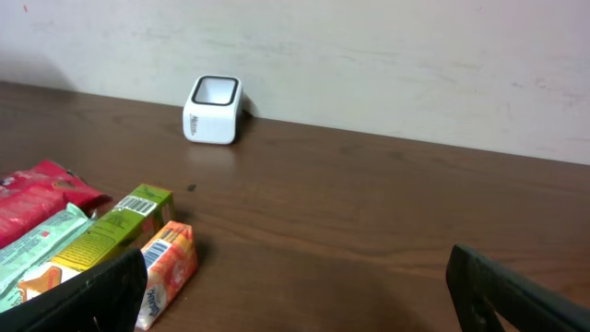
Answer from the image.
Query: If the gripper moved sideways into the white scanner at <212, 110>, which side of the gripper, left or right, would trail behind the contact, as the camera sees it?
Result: right
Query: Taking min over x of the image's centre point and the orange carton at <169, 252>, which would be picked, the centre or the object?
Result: the object
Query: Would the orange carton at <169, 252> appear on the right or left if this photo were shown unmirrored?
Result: left
